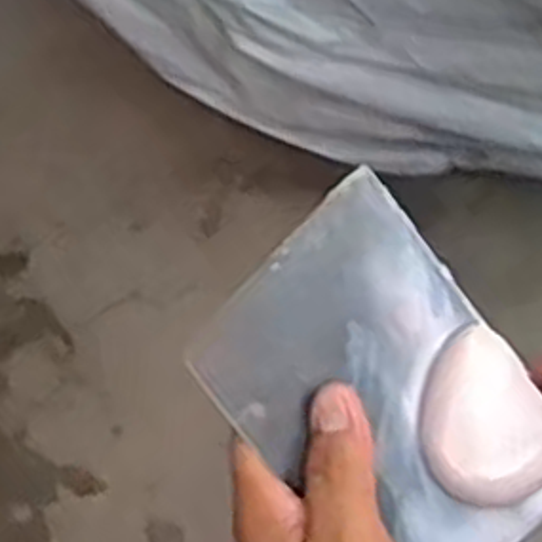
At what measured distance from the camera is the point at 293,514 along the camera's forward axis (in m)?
0.40

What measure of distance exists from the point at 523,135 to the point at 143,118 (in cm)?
64.6

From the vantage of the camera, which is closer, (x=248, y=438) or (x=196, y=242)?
(x=248, y=438)

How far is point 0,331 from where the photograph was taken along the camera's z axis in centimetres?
165.2

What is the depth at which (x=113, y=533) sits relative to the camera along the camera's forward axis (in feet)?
5.15

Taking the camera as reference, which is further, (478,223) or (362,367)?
(478,223)

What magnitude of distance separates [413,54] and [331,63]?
0.297 ft

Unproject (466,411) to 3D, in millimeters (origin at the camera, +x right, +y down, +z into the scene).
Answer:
(71, 51, 432)

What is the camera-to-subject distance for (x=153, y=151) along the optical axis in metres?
1.72

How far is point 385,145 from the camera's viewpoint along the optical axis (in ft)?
4.50

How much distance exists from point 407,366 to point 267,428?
5.8 cm

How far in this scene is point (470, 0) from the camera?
109.5 cm

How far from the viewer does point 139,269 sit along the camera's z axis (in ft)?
5.46

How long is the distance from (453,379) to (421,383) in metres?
0.01

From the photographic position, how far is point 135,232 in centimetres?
167.9

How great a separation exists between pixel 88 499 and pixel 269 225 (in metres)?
0.47

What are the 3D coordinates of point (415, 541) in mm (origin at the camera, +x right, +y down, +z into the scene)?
(51, 96, 425)

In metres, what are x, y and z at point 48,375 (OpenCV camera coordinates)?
(-0.317, 0.149, 1.632)

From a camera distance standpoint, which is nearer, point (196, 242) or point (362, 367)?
point (362, 367)

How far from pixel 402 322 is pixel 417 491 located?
0.199ft

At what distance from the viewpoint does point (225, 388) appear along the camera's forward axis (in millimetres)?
410
